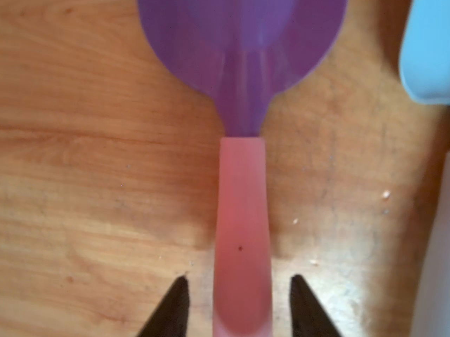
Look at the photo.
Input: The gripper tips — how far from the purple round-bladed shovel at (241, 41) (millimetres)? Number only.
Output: 90
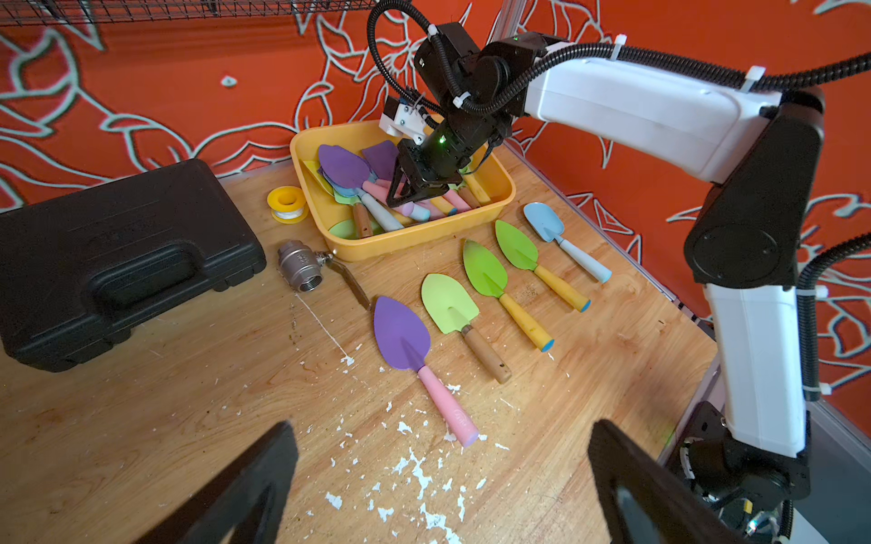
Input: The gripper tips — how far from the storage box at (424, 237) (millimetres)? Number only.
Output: 410
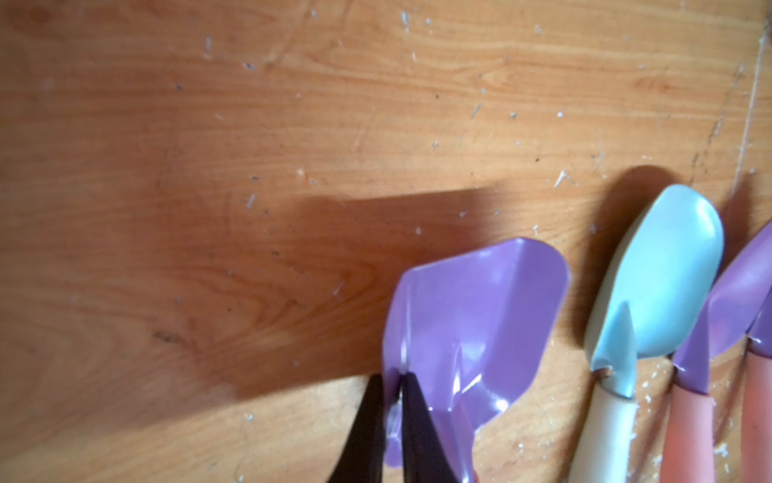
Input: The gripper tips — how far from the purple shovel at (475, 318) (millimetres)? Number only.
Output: 40
